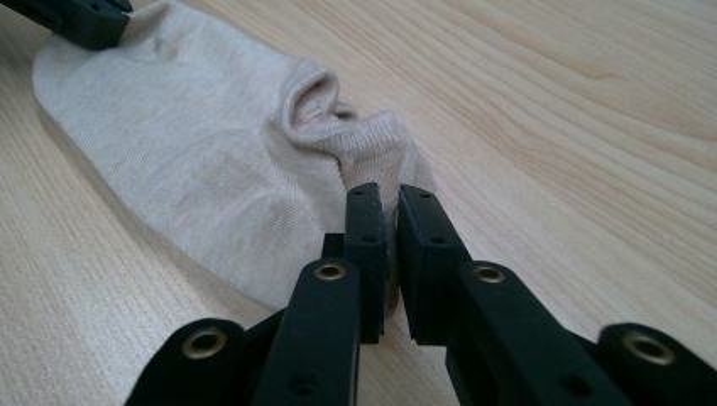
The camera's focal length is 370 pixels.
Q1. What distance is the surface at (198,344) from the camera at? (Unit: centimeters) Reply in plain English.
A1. The surface at (198,344) sits 5.9 centimeters from the camera.

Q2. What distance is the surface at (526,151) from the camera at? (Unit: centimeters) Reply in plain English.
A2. The surface at (526,151) sits 14.8 centimeters from the camera.

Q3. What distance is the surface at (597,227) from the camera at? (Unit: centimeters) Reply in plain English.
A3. The surface at (597,227) sits 13.1 centimeters from the camera.

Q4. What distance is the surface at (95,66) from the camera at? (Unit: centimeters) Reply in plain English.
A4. The surface at (95,66) sits 13.8 centimeters from the camera.

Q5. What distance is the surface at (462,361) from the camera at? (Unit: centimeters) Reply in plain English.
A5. The surface at (462,361) sits 6.6 centimeters from the camera.

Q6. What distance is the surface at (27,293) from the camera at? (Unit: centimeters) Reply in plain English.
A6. The surface at (27,293) sits 11.3 centimeters from the camera.

